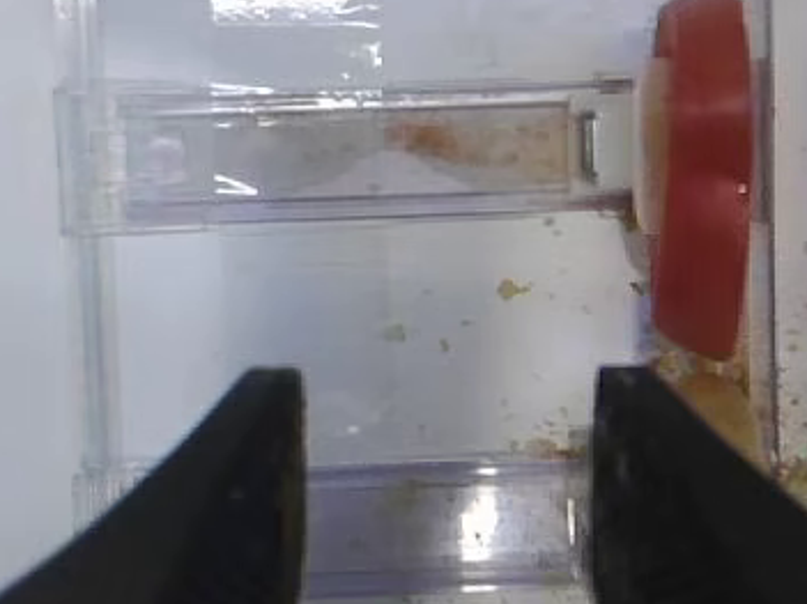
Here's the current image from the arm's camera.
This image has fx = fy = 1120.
Work out how far left or right the tomato slice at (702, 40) is from the claw. [meters] A rough figure will do. Digits only. Count right as positive.
0.05
The tomato slice: still ahead of the fingertips after they advance 0.3 m in the direction they face? (yes/no)
No.
